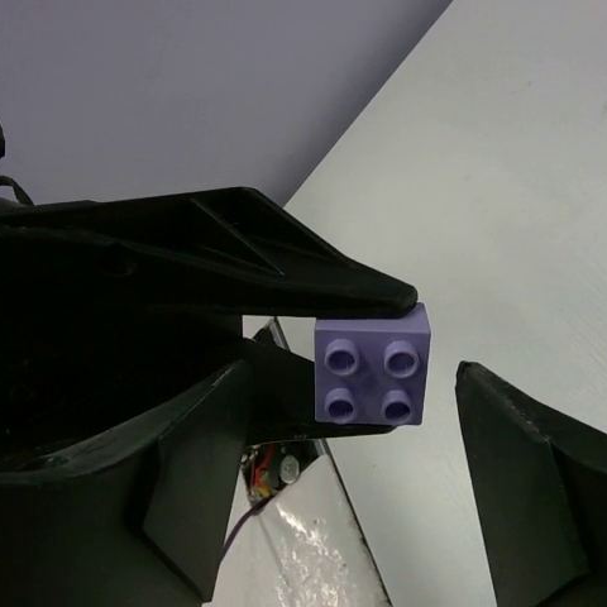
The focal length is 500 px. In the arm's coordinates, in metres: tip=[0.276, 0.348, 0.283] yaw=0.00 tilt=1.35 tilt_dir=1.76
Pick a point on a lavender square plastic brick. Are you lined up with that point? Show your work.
Lavender square plastic brick: at (373, 369)
Going straight down, the gripper lands at: (352, 371)
Offset right in the picture ~ 0.011 m
Offset up in the picture ~ -0.002 m
Picture right, in the arm's axes = (cos(yaw), sin(yaw)) = (cos(0.00), sin(0.00)) = (1.000, 0.000)
Picture up, in the arm's axes = (-sin(yaw), cos(yaw)) = (0.000, 1.000)
Move = offset right * picture right + offset up * picture up = 0.011 * (1.000, 0.000) + (-0.002) * (0.000, 1.000) = (0.011, -0.002) m
Target = tip + move = (0.276, 0.348) + (0.011, -0.002) = (0.287, 0.346) m
Length of the move = sqrt(0.011**2 + (-0.002)**2) = 0.011 m
Lined up (within 0.02 m)? 0.011 < 0.02, so yes
